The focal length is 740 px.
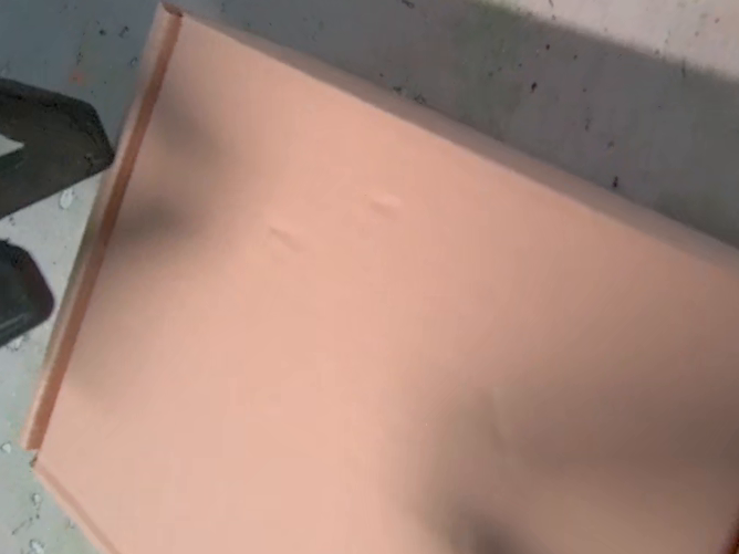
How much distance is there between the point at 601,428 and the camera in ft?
0.340

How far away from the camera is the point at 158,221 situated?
165 millimetres

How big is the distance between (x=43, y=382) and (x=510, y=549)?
4.56 inches

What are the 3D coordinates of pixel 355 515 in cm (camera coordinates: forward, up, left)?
(13.2, -3.6, 0.1)

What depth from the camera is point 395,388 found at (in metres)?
0.127

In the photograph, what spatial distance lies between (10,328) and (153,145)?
0.133ft

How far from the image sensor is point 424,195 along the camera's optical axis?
123mm

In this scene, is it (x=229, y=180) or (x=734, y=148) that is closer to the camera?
(x=734, y=148)

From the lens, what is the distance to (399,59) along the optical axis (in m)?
0.183

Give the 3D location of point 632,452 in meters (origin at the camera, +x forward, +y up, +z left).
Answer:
(0.101, -0.023, -0.037)

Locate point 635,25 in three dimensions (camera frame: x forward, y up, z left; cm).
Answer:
(14.4, 4.9, -5.5)

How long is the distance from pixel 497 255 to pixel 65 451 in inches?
4.48

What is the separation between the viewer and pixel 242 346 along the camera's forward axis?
0.492 ft

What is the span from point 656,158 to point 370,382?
0.225ft

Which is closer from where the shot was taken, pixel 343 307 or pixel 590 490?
pixel 590 490

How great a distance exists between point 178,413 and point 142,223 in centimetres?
3.7

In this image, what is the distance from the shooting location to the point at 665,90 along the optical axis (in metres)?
0.140

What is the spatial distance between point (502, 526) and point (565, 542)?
0.034ft

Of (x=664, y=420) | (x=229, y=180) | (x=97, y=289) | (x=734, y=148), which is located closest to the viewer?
(x=664, y=420)

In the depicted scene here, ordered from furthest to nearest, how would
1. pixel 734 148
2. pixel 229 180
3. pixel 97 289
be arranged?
1. pixel 97 289
2. pixel 229 180
3. pixel 734 148

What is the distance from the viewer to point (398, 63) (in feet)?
0.604

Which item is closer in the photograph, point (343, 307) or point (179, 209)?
point (343, 307)

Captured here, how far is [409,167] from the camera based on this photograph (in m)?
0.125
